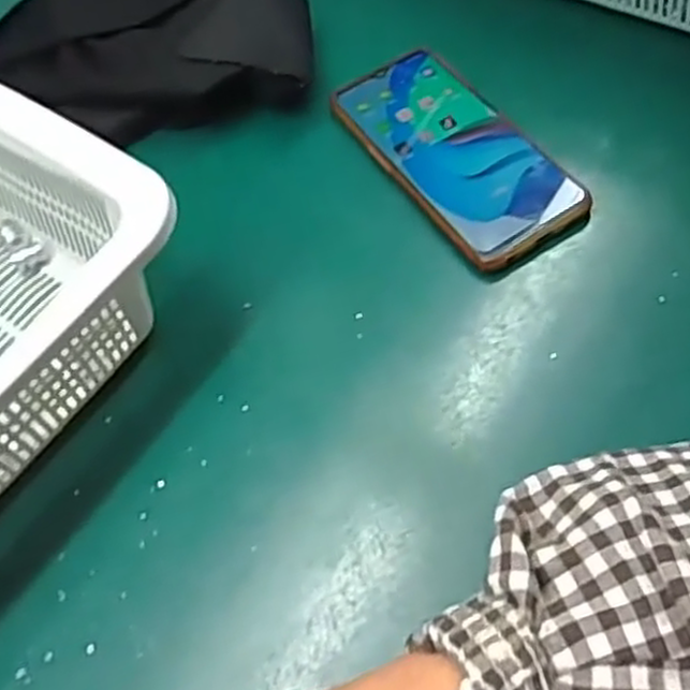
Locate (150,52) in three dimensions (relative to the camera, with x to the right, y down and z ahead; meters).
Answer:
(-0.119, -0.182, 0.481)

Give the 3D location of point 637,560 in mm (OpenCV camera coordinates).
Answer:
(100, 72, 269)

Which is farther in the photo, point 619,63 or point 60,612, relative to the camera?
point 619,63

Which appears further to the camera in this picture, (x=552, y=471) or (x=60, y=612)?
(x=60, y=612)

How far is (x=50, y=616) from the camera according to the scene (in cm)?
35.7

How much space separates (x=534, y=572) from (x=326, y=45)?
0.42 m

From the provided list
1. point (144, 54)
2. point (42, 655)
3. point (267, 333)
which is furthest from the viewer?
point (144, 54)

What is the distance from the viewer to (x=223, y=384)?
1.304 feet

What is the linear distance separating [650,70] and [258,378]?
0.33 metres

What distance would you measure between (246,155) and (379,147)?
8.2cm

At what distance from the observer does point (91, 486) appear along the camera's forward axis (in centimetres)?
38.1

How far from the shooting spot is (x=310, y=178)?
1.480 feet

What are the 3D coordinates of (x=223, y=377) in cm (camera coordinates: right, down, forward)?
(-5.8, 1.4, 39.9)

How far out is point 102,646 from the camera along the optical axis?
1.139ft

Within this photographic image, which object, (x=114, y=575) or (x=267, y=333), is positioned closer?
(x=114, y=575)

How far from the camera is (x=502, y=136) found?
1.429 ft

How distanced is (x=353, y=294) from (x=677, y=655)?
22.3 centimetres

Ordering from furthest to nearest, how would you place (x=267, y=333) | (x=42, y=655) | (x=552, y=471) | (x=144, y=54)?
1. (x=144, y=54)
2. (x=267, y=333)
3. (x=42, y=655)
4. (x=552, y=471)

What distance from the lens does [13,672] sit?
348 millimetres

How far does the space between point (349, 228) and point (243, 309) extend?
72 millimetres

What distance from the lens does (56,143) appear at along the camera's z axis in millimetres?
372

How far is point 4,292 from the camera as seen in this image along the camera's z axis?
0.44m

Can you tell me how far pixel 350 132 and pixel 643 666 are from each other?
32.4cm
